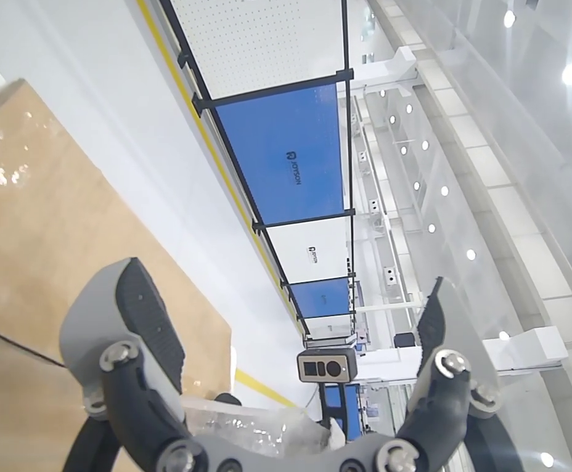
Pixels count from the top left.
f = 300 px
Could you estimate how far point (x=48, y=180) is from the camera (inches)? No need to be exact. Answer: I'd say 6 inches.
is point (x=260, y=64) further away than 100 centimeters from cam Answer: yes
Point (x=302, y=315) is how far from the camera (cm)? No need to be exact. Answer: Estimated at 475 centimeters.
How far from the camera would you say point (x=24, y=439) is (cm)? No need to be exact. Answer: That's 12 centimeters.
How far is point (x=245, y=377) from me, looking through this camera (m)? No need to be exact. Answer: Roughly 2.45 meters from the viewpoint.
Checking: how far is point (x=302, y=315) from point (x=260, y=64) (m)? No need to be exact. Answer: About 3.67 meters apart.
